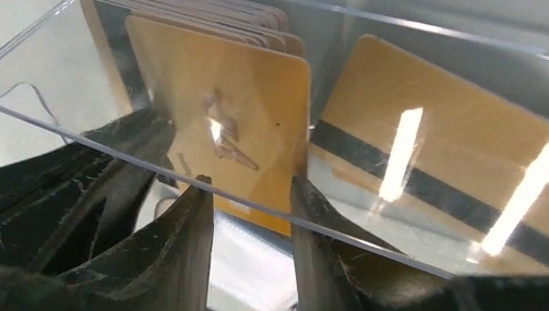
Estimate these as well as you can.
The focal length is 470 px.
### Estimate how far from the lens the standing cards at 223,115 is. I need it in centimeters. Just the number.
13.2

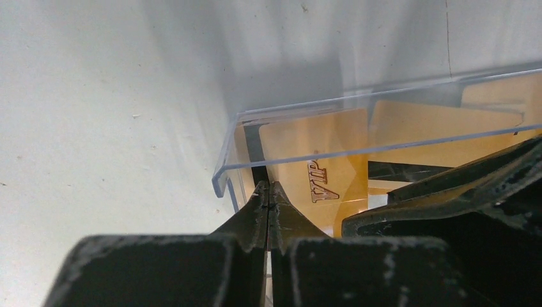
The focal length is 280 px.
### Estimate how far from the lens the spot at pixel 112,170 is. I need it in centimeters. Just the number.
16.5

